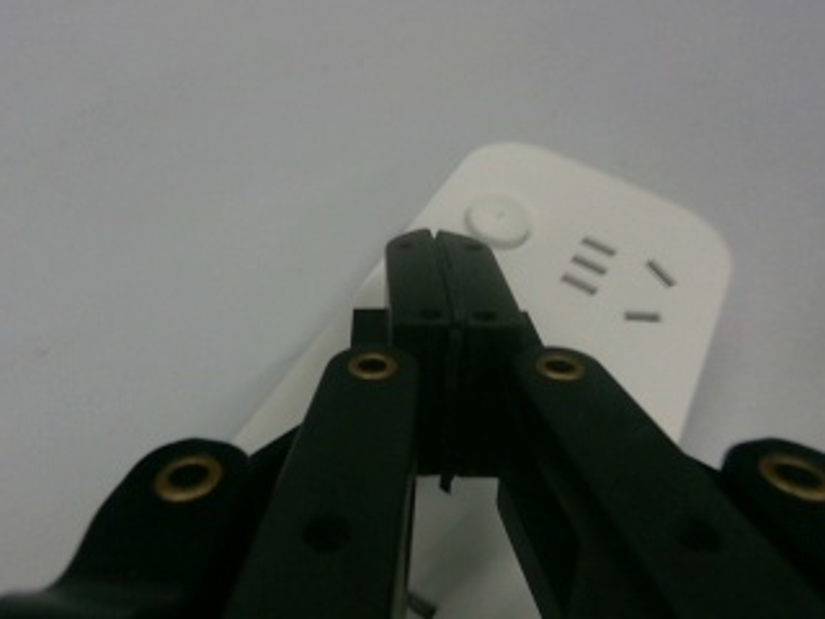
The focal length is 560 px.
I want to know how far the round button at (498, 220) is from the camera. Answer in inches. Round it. 5 inches.
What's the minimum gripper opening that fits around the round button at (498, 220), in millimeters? 14 millimeters.
